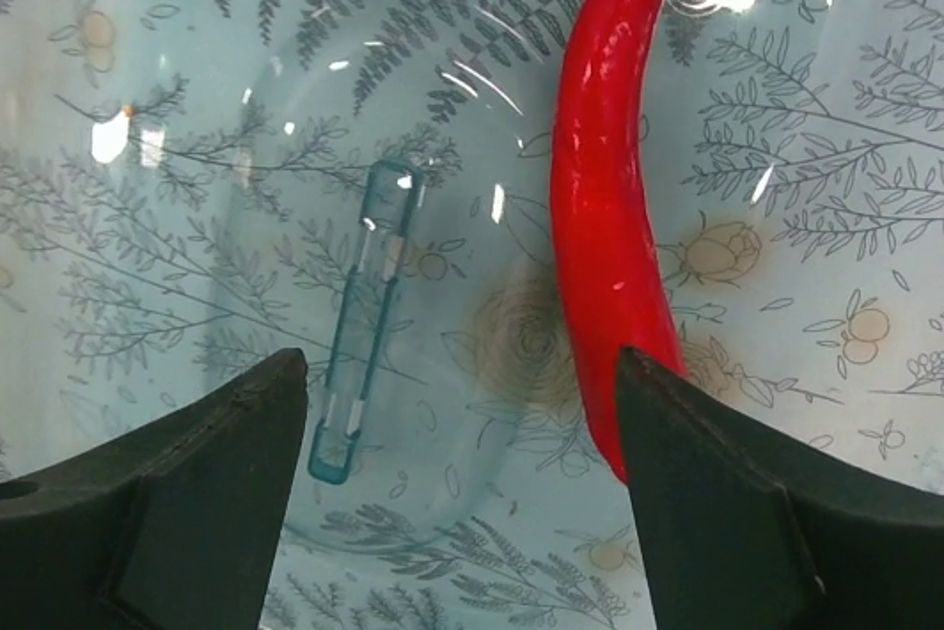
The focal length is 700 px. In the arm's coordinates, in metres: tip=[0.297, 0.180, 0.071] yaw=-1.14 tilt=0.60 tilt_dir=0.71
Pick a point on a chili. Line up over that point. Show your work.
Chili: pixel (616, 307)
Spot straight below the gripper: (495, 289)
Gap right in the image ≈ 0.033 m
Gap up in the image ≈ 0.007 m, ignoring height (the point only appears below the landing spot because of the viewpoint)
Image right, in the arm's axes = (cos(yaw), sin(yaw)) = (cos(-1.14), sin(-1.14)) = (0.418, -0.909)
Image up, in the arm's axes = (-sin(yaw), cos(yaw)) = (0.909, 0.418)
Move = gap right * image right + gap up * image up = 0.033 * (0.418, -0.909) + 0.007 * (0.909, 0.418) = (0.020, -0.027) m
New position = tip + move = (0.297, 0.180) + (0.020, -0.027) = (0.317, 0.153) m
Distance to move = sqrt(0.020^2 + (-0.027)^2) = 0.034 m
Lined up already (within 0.02 m)? 0.034 >= 0.02, so no
